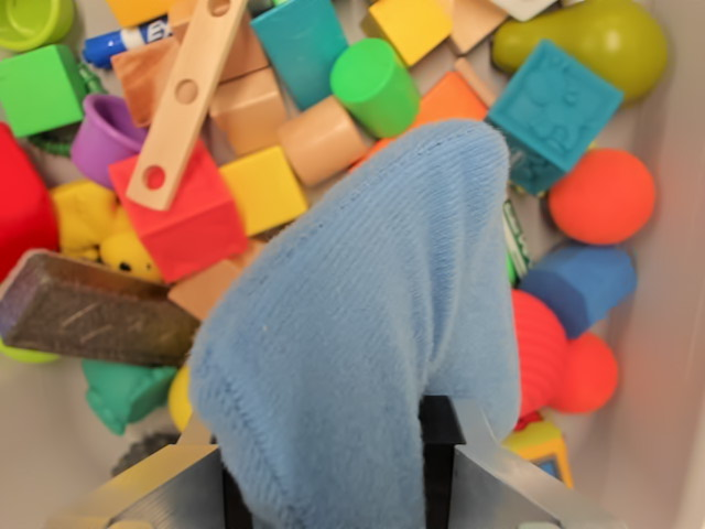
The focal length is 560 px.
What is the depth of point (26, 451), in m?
0.400
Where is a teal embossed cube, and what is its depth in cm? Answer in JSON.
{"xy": [554, 110], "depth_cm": 30.3}
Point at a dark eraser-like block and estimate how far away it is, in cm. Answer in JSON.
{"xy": [94, 314], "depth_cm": 33.1}
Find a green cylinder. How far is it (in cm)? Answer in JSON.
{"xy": [376, 86], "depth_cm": 32.0}
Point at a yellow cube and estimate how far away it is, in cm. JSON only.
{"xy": [262, 187], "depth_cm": 34.4}
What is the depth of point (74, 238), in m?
0.368
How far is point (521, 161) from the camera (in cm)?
32.1
